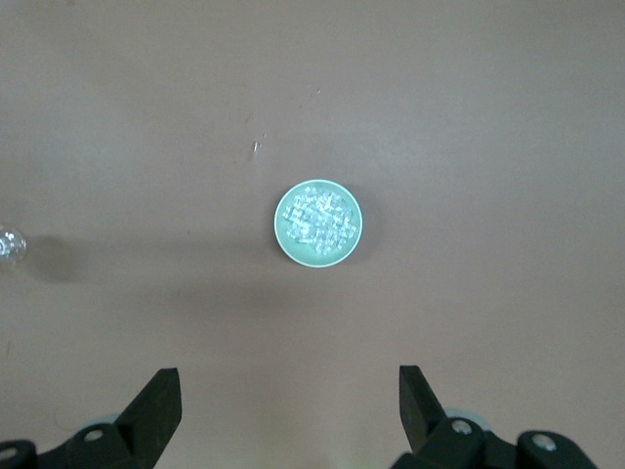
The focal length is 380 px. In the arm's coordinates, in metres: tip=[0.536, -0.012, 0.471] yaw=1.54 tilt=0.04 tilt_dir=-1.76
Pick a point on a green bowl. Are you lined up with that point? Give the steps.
Green bowl: at (305, 254)
Going straight down, the gripper lands at: (315, 242)
Gap right in the image ≈ -0.017 m
Gap up in the image ≈ -0.020 m
Image right, in the arm's axes = (cos(yaw), sin(yaw)) = (cos(1.54), sin(1.54)) = (0.031, 1.000)
Image up, in the arm's axes = (-sin(yaw), cos(yaw)) = (-1.000, 0.031)
Move = gap right × image right + gap up × image up = -0.017 × (0.031, 1.000) + (-0.020) × (-1.000, 0.031) = (0.019, -0.018) m
New position = tip + move = (0.536, -0.012) + (0.019, -0.018) = (0.555, -0.030) m
Distance to move = √(0.019² + (-0.018)²) = 0.026 m
Lined up (within 0.02 m)? 0.026 ≥ 0.02, so no
